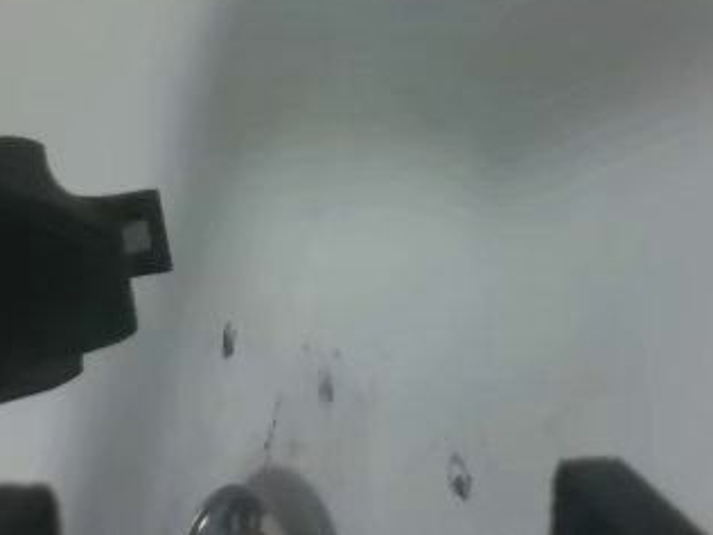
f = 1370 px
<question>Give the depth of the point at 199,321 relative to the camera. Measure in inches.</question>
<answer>around 19.0 inches</answer>
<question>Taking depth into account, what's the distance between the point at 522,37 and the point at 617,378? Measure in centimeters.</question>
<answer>around 9.1 centimeters</answer>
